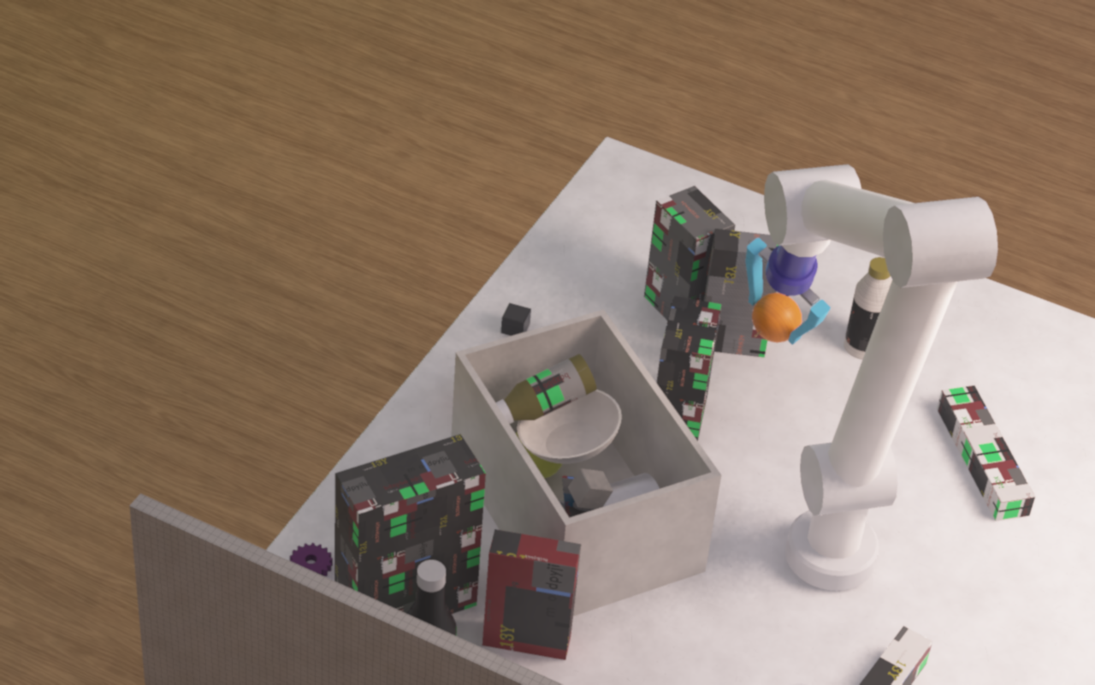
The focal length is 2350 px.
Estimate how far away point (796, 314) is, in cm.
294.3
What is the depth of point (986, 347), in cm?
313.6
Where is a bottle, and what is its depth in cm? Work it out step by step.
Pixel: (548, 390)
Edges: (502, 413), (589, 370)
Span in the image = √((589 - 502)² + (413 - 370)²) = 97 px
True span ≈ 11.5 cm
Depth = focal length × true span / span in the image = 2350 × 11.5 / 97 = 278.6 cm
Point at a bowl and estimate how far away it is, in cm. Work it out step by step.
Pixel: (573, 429)
Edges: (529, 449), (620, 413)
Span in the image = √((620 - 529)² + (449 - 413)²) = 98 px
True span ≈ 11.8 cm
Depth = focal length × true span / span in the image = 2350 × 11.8 / 98 = 283.0 cm
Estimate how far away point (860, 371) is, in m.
2.573
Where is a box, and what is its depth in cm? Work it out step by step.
Pixel: (530, 594)
Edges: (486, 589), (574, 599)
Span in the image = √((574 - 486)² + (599 - 589)²) = 89 px
True span ≈ 10.1 cm
Depth = focal length × true span / span in the image = 2350 × 10.1 / 89 = 266.7 cm
